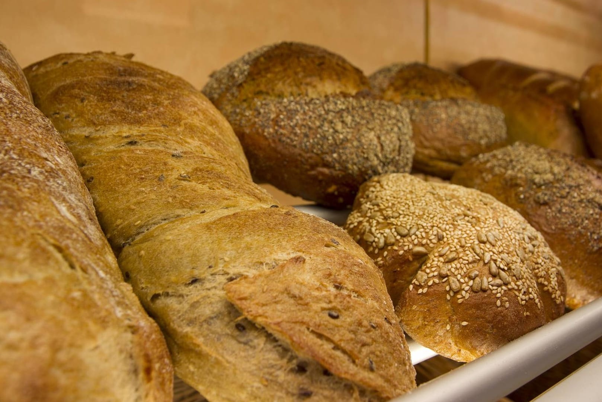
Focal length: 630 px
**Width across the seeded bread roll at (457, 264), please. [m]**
about 0.075 meters

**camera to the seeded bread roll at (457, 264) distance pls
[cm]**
about 28.8 centimeters

